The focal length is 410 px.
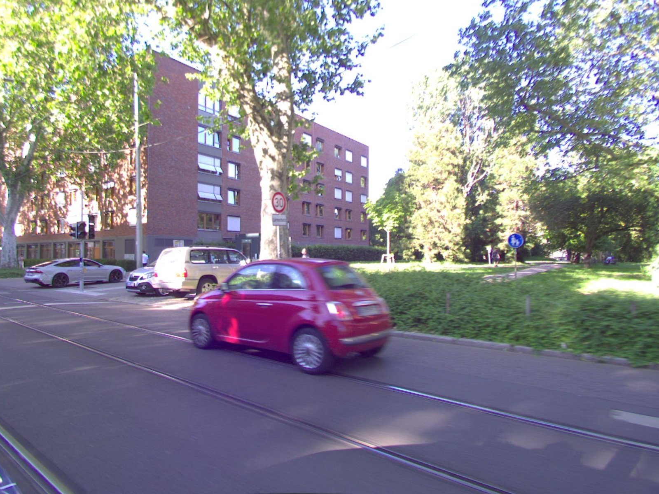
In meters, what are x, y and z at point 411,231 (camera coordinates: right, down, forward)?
(8.07, -1.54, 41.63)

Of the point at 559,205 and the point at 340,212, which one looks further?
the point at 340,212

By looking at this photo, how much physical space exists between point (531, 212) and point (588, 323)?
146ft

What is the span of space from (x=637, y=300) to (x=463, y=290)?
295cm

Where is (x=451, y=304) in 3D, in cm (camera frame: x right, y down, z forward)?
(256, 118, 888)

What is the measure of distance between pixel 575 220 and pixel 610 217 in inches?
132

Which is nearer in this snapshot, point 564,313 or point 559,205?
point 564,313

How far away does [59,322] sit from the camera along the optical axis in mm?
8941

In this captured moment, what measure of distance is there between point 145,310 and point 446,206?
34086mm

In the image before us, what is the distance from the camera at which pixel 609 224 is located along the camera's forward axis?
38705mm

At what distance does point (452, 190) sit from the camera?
134 feet

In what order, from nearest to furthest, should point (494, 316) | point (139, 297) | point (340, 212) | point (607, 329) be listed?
point (607, 329) → point (494, 316) → point (139, 297) → point (340, 212)

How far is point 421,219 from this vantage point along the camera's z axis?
40960mm

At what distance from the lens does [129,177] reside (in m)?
38.9

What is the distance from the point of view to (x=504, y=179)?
46898 mm

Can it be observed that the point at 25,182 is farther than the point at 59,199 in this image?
No

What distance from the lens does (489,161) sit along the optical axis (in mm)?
59630

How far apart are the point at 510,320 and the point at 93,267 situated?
21.0 meters

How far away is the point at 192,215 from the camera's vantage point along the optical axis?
41.8 metres

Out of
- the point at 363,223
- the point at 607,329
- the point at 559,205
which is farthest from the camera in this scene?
the point at 363,223

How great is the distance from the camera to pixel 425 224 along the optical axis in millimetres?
44001

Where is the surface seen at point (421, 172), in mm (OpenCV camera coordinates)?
(8883, -7063, 40738)

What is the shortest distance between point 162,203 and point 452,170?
28443mm
